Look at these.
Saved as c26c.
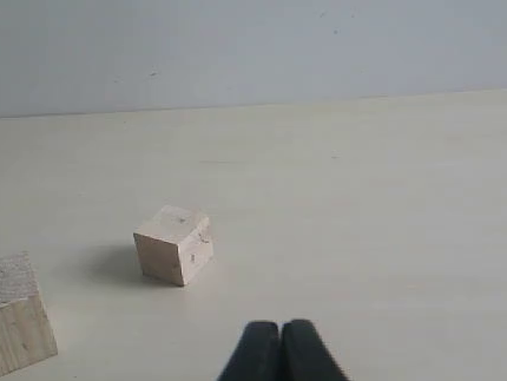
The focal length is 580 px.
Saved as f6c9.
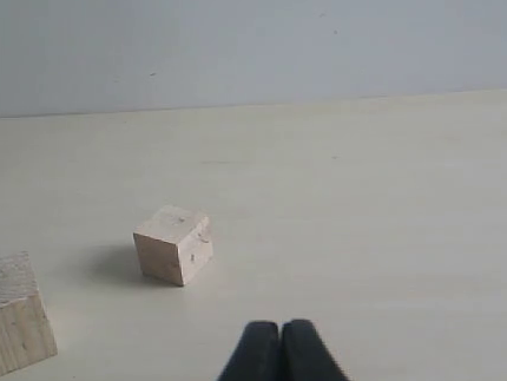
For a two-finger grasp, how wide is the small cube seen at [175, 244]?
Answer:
5.5 centimeters
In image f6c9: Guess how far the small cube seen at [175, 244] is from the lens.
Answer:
40.0 centimeters
